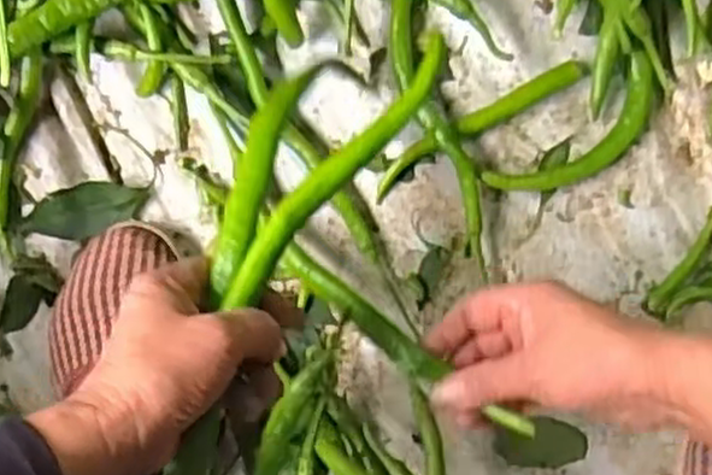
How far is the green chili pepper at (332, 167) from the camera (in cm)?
44.6
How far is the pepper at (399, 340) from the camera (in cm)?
51.4
